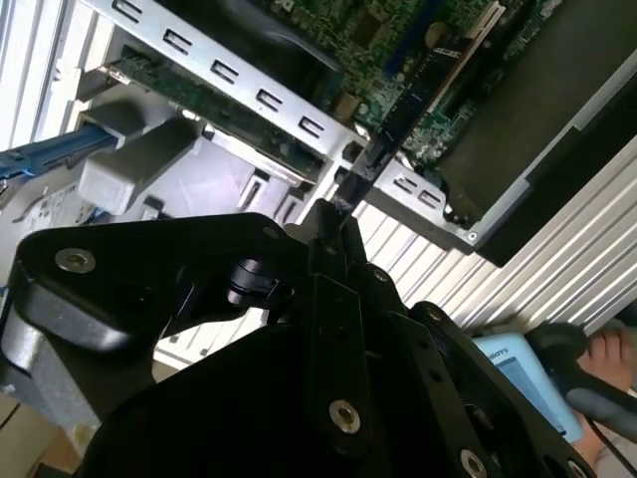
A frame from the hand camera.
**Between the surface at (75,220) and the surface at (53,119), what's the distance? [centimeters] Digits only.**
10

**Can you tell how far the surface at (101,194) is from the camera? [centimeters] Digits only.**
23

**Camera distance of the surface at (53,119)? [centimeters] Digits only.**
35

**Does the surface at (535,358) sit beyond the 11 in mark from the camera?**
Yep.

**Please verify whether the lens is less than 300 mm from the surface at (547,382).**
Nope.

